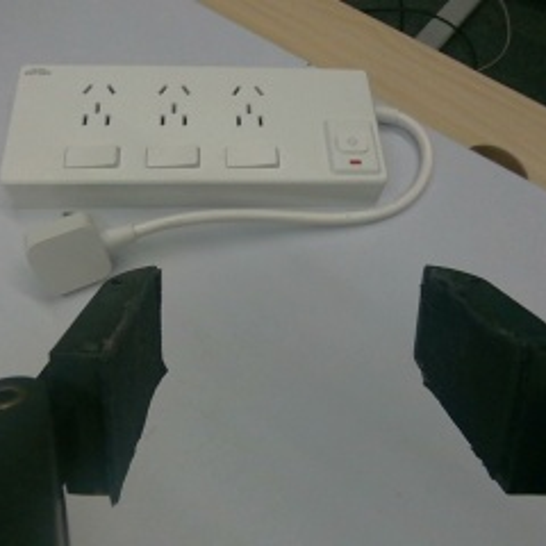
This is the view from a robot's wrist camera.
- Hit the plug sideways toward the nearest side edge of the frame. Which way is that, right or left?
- Left
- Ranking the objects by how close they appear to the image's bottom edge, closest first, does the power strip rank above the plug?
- No
